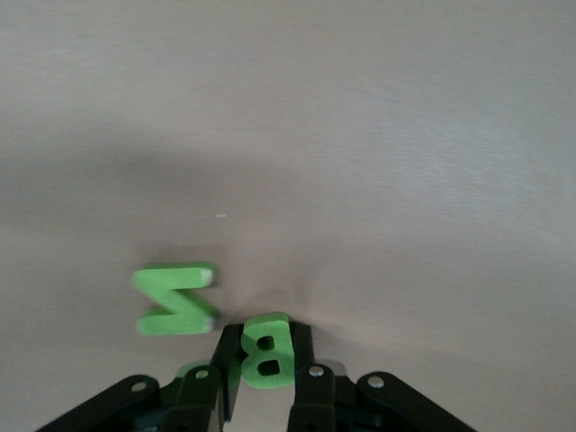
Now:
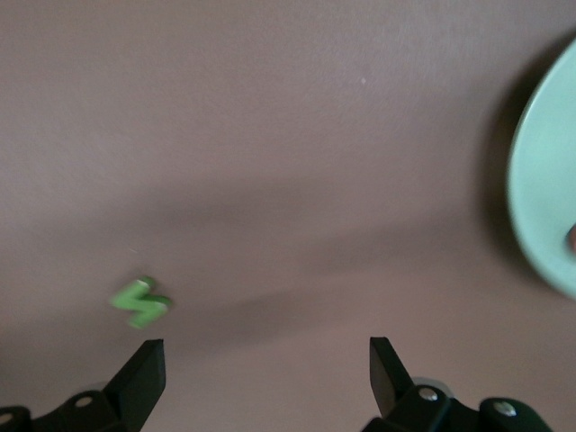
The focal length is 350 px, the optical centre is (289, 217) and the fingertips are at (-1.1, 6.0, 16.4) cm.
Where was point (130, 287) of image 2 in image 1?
[179, 269]
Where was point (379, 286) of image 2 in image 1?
out of view
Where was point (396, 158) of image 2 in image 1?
out of view
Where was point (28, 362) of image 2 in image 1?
out of view
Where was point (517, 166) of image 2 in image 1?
out of view
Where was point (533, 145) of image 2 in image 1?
out of view
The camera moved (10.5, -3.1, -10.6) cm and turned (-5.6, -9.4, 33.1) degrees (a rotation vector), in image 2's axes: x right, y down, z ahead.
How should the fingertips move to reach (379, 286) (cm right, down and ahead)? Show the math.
Same point in image 1: out of view, so can't triangulate
Depth by eye ≈ 26.5 cm
Right of the camera = (x - centre x) × depth / focal length = (379 - 289) × 26.5 / 350 = 6.8 cm
Down from the camera = (y - centre y) × depth / focal length = (286 - 217) × 26.5 / 350 = 5.2 cm
Offset = (right, down, depth) - fingertips = (6.8, 5.2, 26.5) - (-1.1, 6.0, 16.4) = (7.9, -0.8, 10.1) cm
Between the fingers? no
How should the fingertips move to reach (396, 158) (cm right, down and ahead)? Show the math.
Same point in image 1: out of view, so can't triangulate
Depth by eye ≈ 24.1 cm
Right of the camera = (x - centre x) × depth / focal length = (396 - 289) × 24.1 / 350 = 7.4 cm
Down from the camera = (y - centre y) × depth / focal length = (158 - 217) × 24.1 / 350 = -4.1 cm
Offset = (right, down, depth) - fingertips = (7.4, -4.1, 24.1) - (-1.1, 6.0, 16.4) = (8.5, -10.1, 7.7) cm
Between the fingers? no
